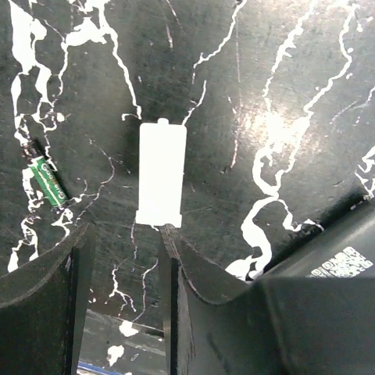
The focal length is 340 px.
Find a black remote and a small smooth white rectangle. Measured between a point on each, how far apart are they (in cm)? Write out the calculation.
Black remote: pixel (349, 250), depth ≈ 17.9 cm
Small smooth white rectangle: pixel (161, 173), depth ≈ 18.9 cm
Gap in the image plane ≈ 10.8 cm
Depth gap = 18.9 − 17.9 = 1.0 cm
Total distance = √(gap in the image plane² + depth gap²) = √(10.8² + 1.0²) = 10.8 cm
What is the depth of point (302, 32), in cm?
14.6
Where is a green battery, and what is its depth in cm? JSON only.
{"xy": [47, 181], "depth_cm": 19.5}
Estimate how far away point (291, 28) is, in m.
0.146
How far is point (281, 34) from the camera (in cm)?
14.7
